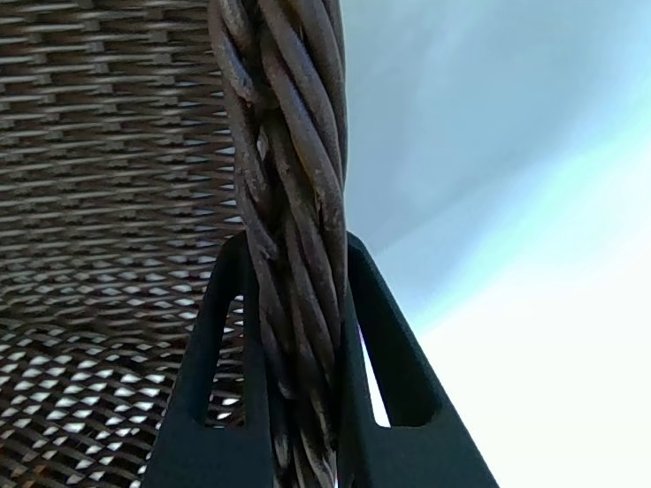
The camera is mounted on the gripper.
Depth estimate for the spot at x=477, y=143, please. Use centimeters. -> 21.1 cm
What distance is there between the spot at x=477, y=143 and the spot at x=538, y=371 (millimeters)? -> 105 mm
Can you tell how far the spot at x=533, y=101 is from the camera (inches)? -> 8.0 in
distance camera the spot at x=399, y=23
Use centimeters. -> 19.5 cm
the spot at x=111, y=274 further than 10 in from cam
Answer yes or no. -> No
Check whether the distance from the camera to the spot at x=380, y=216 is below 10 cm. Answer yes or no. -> No
